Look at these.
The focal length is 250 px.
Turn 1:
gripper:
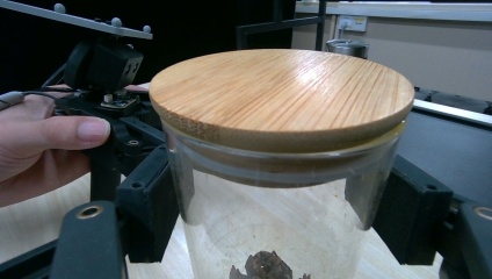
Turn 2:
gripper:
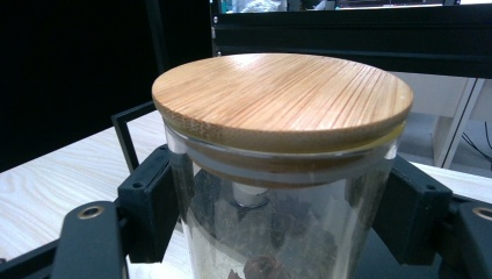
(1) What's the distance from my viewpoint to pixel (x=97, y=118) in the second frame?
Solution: 120 cm
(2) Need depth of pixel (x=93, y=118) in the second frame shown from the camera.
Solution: 118 cm
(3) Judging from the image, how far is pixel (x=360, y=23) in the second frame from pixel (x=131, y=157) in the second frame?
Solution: 30 cm
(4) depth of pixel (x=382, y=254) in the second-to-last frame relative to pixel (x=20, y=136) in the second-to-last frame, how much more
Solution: 5 cm
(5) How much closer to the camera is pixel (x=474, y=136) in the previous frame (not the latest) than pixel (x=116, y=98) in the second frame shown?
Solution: 95 cm
